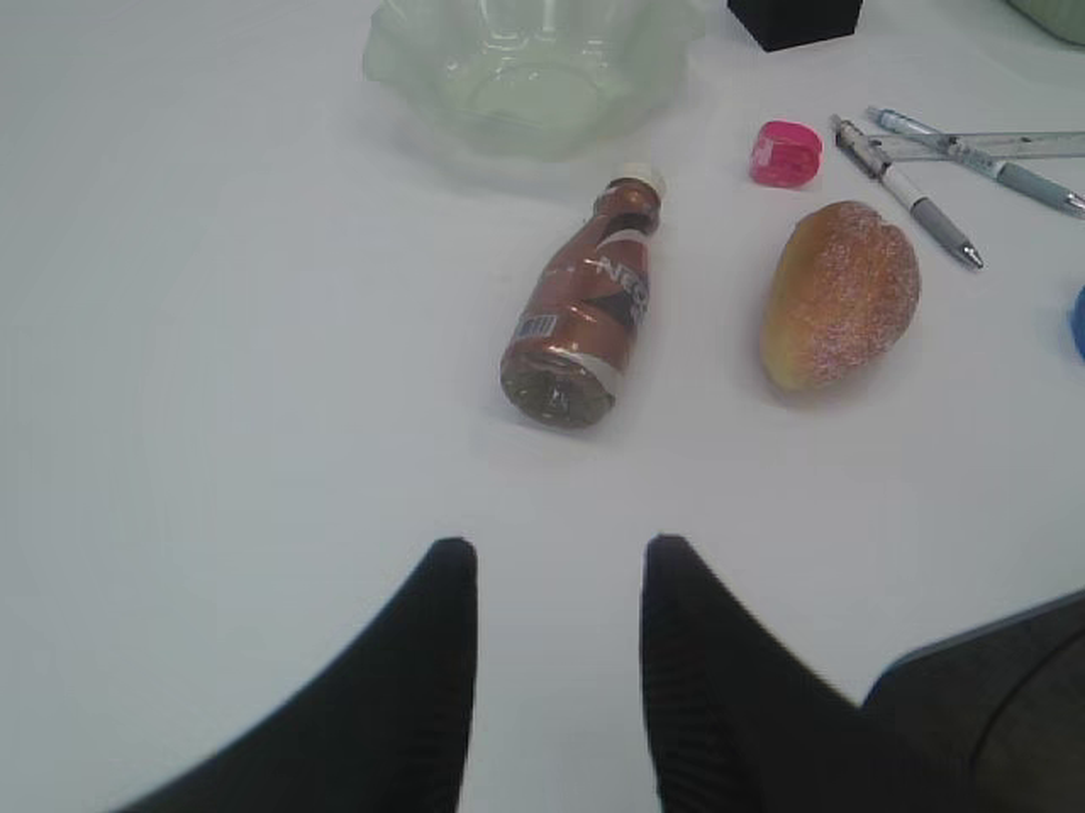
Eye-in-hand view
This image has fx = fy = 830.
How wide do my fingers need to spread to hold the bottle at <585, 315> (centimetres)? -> 5.6 cm
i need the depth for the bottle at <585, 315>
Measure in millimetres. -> 390 mm
